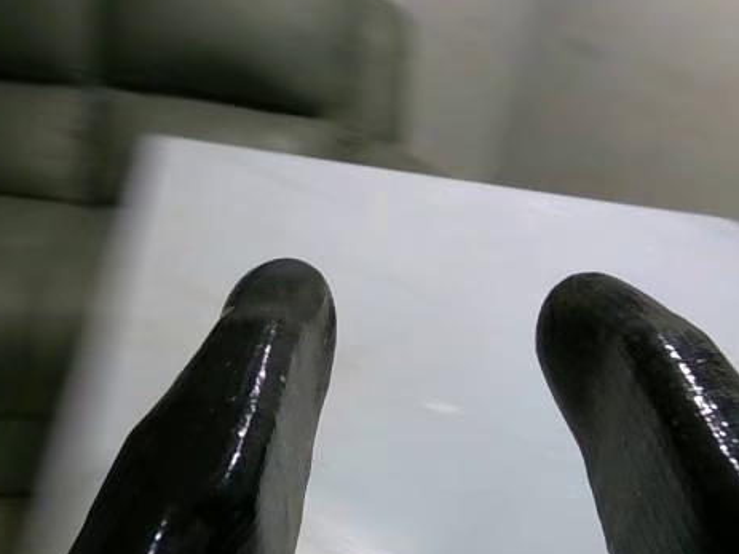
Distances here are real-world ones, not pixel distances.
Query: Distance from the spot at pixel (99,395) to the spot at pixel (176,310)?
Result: 0.082 m
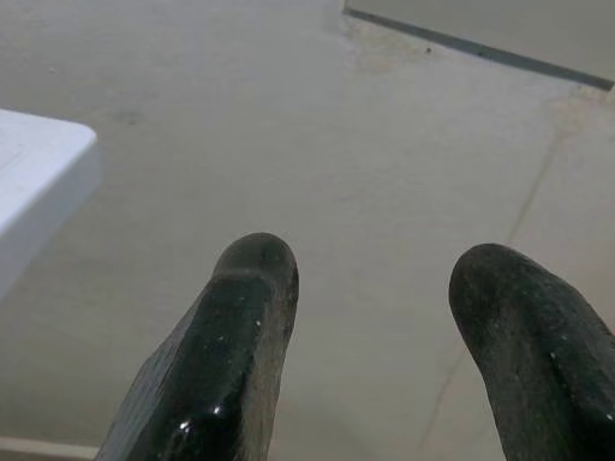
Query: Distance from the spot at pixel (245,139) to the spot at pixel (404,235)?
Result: 0.212 m
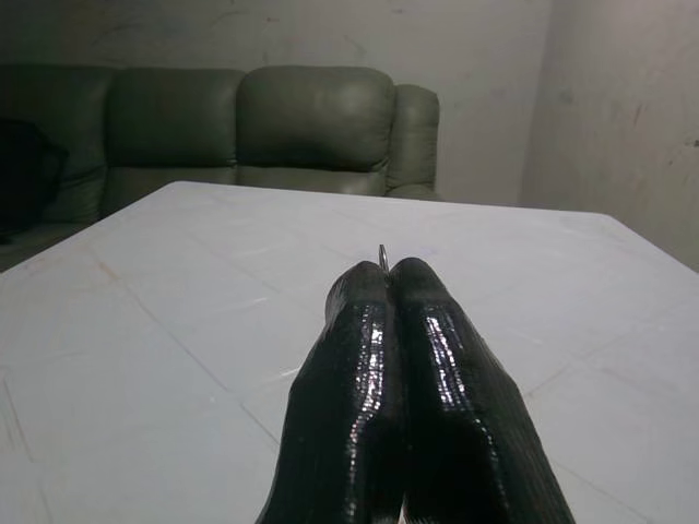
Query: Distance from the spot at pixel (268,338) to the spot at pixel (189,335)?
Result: 0.061 m
